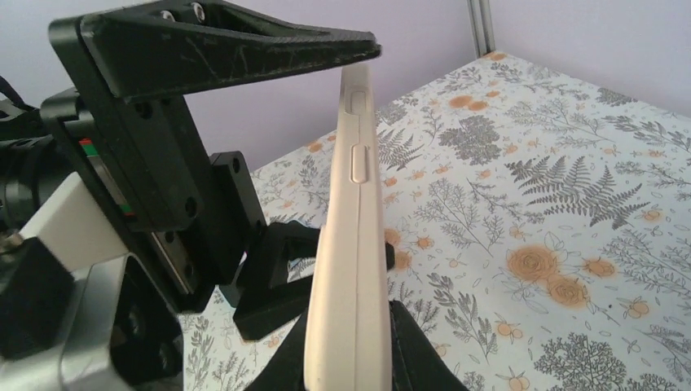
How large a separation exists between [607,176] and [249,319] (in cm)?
42.0

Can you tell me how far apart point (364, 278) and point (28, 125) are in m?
0.221

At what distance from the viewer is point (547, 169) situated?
1.421ft

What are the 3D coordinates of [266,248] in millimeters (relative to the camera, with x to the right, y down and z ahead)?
(-42, 26, 185)

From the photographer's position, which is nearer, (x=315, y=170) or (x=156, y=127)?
(x=156, y=127)

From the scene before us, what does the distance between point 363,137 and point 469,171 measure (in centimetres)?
41.9

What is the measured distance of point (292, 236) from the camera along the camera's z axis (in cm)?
18.9

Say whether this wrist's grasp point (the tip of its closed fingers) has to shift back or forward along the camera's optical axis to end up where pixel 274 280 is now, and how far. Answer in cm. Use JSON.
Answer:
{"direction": "forward", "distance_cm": 7.5}

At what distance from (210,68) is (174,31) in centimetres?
1.2

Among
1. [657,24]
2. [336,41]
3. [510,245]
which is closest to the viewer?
[336,41]

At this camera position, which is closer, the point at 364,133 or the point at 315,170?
the point at 364,133

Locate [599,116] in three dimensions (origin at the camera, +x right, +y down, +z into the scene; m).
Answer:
(0.339, -0.111, 0.466)

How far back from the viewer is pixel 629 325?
28.1cm

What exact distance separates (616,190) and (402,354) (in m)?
0.421

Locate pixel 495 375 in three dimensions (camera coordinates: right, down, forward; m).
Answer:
(0.125, 0.148, 0.292)

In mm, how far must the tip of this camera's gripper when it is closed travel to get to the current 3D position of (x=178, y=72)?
85

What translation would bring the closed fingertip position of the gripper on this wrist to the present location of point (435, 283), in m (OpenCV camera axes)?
(0.094, 0.058, 0.282)

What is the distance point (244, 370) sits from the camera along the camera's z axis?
39.0cm

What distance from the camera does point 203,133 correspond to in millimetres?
732

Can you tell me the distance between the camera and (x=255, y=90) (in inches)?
28.02

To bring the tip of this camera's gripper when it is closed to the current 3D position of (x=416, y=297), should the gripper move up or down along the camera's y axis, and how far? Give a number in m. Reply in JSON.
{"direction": "down", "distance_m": 0.072}

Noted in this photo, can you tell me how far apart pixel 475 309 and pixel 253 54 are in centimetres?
32.1

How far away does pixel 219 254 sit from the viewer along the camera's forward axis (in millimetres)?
166

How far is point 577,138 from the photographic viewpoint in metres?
0.452

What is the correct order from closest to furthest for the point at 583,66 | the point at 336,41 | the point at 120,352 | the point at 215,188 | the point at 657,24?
the point at 120,352, the point at 336,41, the point at 215,188, the point at 657,24, the point at 583,66

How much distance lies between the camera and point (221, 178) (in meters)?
0.170

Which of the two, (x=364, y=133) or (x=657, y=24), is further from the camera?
(x=657, y=24)
